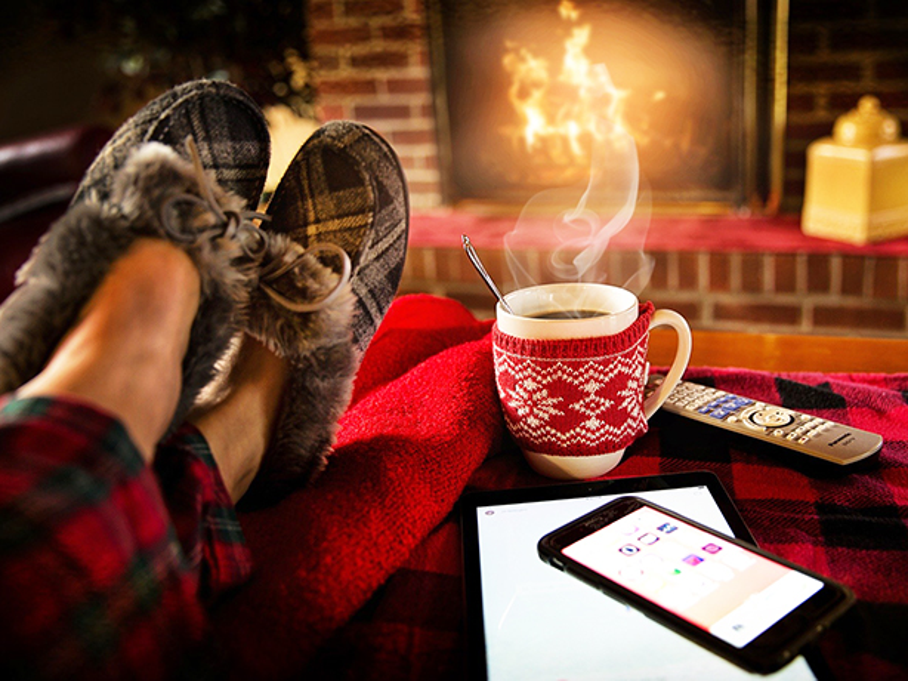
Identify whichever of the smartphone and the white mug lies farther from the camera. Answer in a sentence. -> The white mug is the farther one.
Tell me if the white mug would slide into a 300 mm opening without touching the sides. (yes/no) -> Yes
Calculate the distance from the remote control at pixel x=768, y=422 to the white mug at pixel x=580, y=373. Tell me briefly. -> Close to 132 mm.
